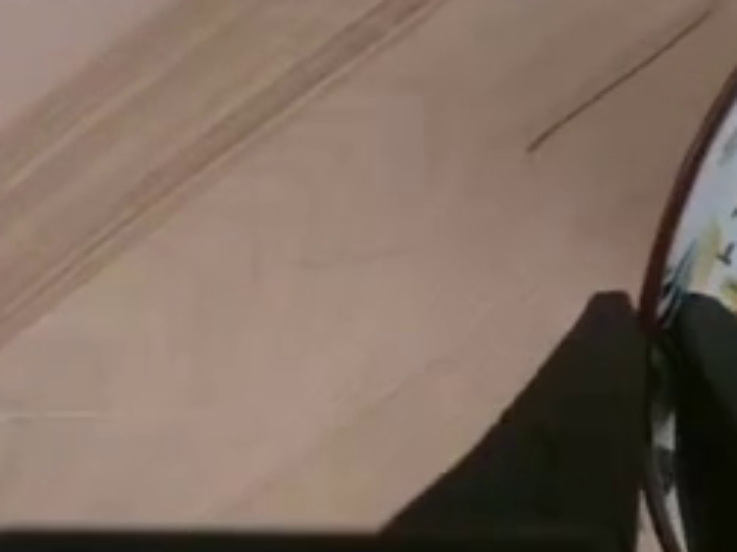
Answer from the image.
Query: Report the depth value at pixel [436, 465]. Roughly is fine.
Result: Roughly 17 centimeters from the viewpoint.
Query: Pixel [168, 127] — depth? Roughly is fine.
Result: Close to 15 centimeters.
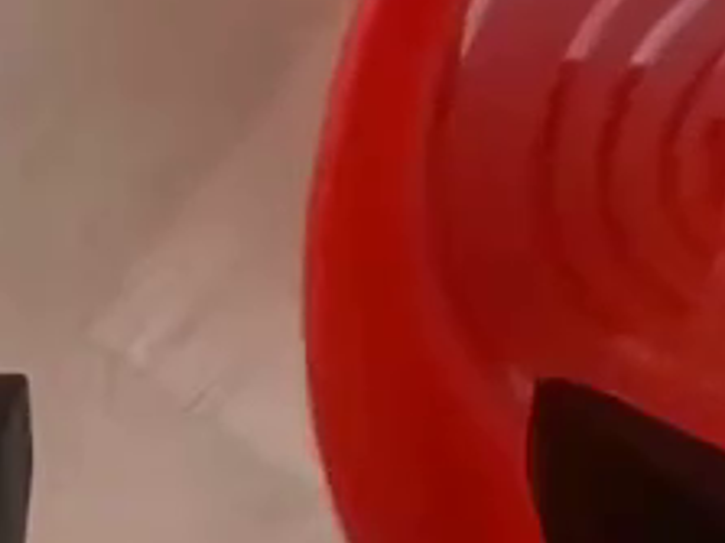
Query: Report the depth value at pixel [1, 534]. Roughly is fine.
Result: Roughly 9 centimeters from the viewpoint.
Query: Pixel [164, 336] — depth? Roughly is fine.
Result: Close to 12 centimeters.
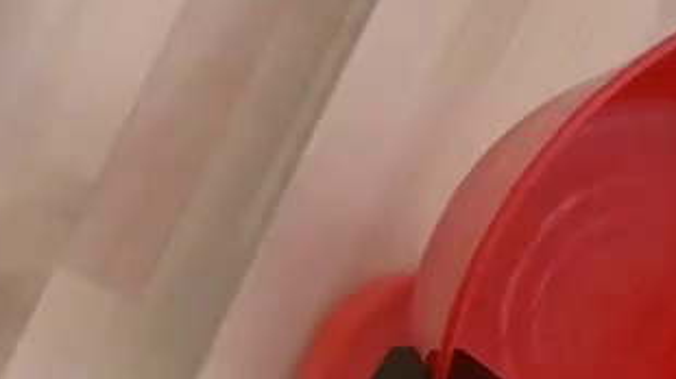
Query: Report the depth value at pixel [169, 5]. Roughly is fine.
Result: Roughly 38 centimeters from the viewpoint.
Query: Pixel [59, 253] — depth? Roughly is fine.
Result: Close to 37 centimeters.
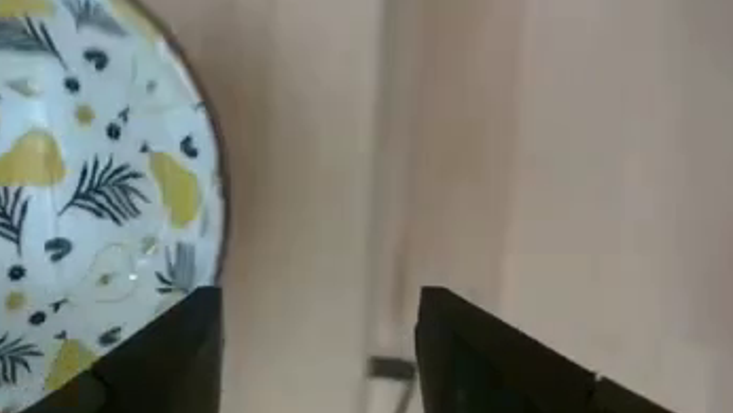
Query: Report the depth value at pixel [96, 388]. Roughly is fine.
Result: Roughly 7 centimeters from the viewpoint.
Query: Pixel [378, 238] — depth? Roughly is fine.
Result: Close to 21 centimeters.
